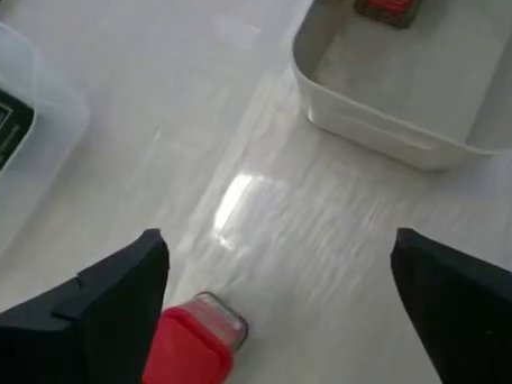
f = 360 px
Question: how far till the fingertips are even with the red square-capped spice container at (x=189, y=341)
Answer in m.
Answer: 0.046 m

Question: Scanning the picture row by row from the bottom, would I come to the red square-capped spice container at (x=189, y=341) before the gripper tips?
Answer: yes

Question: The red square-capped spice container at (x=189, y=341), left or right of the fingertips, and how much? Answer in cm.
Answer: left: 3.8 cm

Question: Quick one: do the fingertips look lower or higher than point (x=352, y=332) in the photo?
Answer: higher

